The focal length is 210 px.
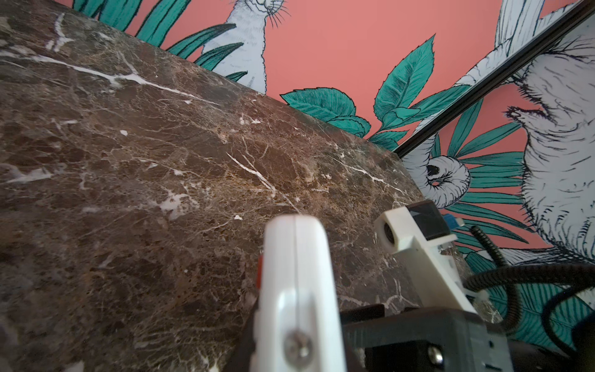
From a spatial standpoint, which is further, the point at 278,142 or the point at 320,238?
the point at 278,142

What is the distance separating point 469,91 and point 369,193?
52.3 cm

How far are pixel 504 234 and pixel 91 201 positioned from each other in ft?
2.778

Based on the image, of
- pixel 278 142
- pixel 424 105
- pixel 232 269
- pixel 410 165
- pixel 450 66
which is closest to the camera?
pixel 232 269

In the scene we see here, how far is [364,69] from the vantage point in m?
0.492

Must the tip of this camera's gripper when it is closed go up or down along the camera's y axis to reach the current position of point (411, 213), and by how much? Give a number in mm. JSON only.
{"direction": "up", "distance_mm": 24}

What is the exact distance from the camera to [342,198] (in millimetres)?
375

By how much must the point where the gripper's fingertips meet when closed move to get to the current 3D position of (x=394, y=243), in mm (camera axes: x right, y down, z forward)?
(87, -1, 80)

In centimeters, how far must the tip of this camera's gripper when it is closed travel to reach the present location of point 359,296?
21.7

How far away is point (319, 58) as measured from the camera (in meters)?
0.437

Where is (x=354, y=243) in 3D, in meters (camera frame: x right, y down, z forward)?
(0.098, 0.093, 0.324)

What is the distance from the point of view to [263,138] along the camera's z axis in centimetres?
33.4

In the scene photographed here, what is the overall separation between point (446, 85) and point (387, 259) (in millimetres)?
547

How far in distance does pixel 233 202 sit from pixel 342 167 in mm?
275

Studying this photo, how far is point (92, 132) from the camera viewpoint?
0.189m

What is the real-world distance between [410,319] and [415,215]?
85 millimetres

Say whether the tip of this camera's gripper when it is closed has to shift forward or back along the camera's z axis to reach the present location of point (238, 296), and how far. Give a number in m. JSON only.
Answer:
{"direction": "forward", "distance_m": 0.092}

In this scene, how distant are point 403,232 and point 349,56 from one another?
41.0cm

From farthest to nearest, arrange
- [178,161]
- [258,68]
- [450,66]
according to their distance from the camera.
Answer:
[450,66] → [258,68] → [178,161]

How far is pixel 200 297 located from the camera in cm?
16.9

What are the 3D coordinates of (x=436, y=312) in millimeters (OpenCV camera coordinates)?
(78, 66, 112)

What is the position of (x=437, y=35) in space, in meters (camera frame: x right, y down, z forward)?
(0.337, -0.308, 0.479)

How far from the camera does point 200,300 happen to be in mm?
168

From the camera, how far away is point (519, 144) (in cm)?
56.7

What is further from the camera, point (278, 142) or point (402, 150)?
point (402, 150)

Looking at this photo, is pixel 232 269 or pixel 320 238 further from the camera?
pixel 232 269

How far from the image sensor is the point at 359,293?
0.898 feet
